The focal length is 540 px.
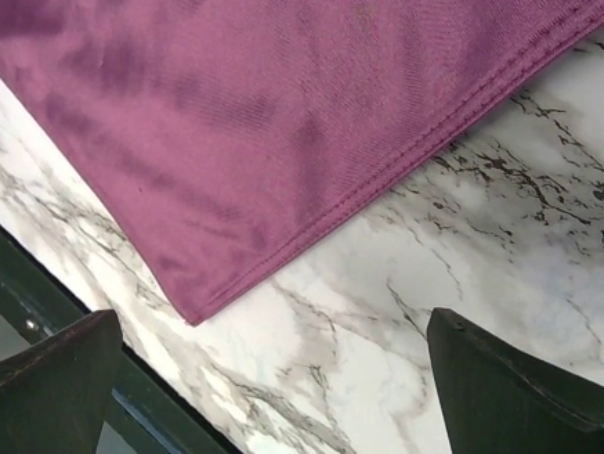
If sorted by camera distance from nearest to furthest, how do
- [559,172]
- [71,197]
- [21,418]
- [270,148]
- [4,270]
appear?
[21,418], [559,172], [270,148], [71,197], [4,270]

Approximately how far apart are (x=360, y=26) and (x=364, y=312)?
0.105 metres

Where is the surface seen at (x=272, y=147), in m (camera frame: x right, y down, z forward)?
(-0.010, -0.028, 0.196)

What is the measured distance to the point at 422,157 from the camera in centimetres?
16.3

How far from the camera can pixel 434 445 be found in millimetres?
223

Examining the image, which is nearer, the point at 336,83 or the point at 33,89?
the point at 336,83

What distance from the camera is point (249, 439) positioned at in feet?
1.054

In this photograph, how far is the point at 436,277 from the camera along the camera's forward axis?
18.1cm

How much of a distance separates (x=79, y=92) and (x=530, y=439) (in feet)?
0.757

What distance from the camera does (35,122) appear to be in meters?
0.288

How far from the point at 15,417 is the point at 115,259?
22.6 centimetres

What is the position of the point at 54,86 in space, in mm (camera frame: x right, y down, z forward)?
(-117, -66, 256)

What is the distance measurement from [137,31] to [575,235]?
16.6 cm

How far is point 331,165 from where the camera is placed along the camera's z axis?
0.185 m

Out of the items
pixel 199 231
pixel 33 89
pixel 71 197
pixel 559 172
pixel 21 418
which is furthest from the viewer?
pixel 71 197

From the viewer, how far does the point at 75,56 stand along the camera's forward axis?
0.234 m

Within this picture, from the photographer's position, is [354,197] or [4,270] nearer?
[354,197]

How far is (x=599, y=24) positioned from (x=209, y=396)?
0.918 ft

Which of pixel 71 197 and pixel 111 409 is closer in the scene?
pixel 71 197

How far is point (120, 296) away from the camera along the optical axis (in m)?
0.329

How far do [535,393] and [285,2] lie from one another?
0.424 ft

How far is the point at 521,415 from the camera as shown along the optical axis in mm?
89

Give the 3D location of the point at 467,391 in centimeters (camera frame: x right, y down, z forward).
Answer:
(3.6, 3.6, 11.7)
